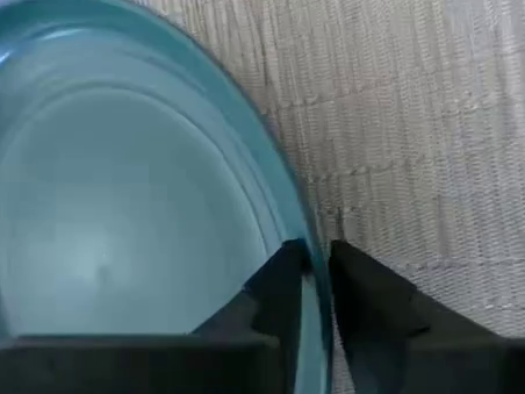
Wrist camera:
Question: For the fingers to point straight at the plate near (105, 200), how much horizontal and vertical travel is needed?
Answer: left 7.8 centimetres, then up 0.3 centimetres

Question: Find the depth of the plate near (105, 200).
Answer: 14.4 centimetres

